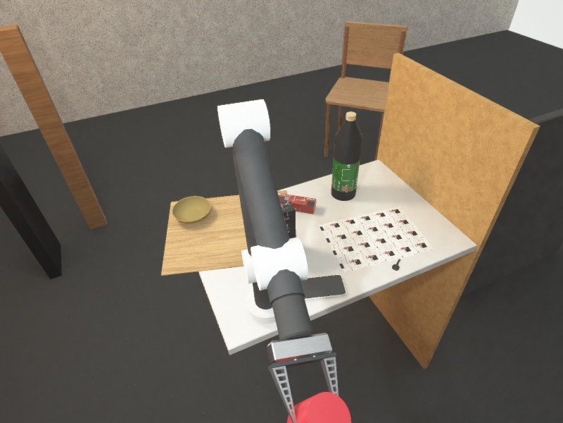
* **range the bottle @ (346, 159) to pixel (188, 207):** 0.56 metres
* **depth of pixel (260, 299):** 0.97 metres
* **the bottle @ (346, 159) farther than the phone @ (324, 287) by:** 0.17 metres
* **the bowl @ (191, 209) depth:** 1.34 metres
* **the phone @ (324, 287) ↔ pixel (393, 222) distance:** 0.36 metres
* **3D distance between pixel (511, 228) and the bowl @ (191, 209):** 1.40 metres
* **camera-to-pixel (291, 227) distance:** 1.11 metres
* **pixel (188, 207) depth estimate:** 1.34 metres
